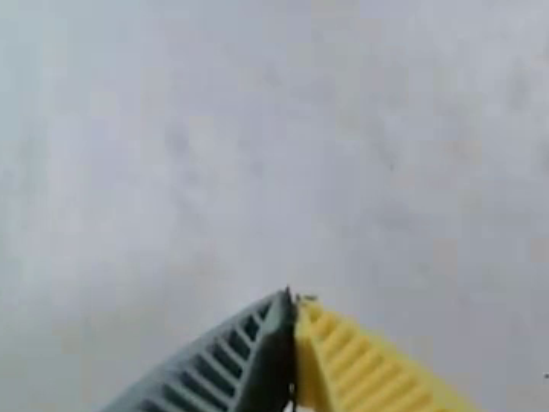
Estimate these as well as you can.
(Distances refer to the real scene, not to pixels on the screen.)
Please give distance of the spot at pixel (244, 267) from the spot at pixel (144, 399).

Approximately 84 millimeters.

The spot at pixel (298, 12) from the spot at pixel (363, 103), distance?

Approximately 37 millimeters.

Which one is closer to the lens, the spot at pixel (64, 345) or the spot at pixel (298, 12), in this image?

The spot at pixel (64, 345).

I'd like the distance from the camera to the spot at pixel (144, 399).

Approximately 98 millimeters.

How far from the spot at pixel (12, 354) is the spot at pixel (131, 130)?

Approximately 66 millimeters.

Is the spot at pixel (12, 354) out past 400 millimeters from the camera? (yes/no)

No.

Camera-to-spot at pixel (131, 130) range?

Approximately 200 millimeters.

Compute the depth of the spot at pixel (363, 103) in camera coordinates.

Approximately 193 millimeters.

